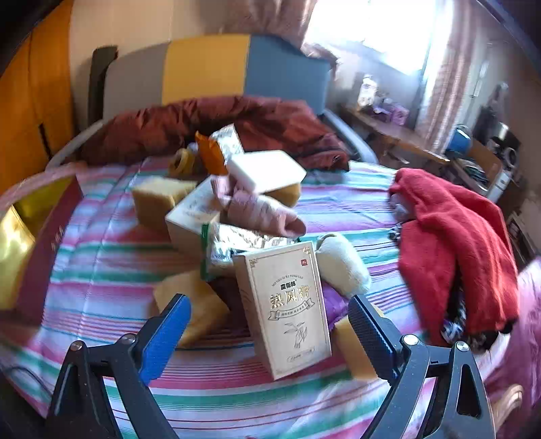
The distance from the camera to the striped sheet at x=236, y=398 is 14.0 centimeters.
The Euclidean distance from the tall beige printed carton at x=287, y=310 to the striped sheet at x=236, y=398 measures 10.2 centimeters.
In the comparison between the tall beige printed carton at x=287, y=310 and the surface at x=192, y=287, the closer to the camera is the tall beige printed carton at x=287, y=310.
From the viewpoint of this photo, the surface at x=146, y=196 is 22.2 centimeters away.
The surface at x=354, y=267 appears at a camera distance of 19.9 centimeters.
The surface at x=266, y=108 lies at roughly 36.3 centimeters from the camera.
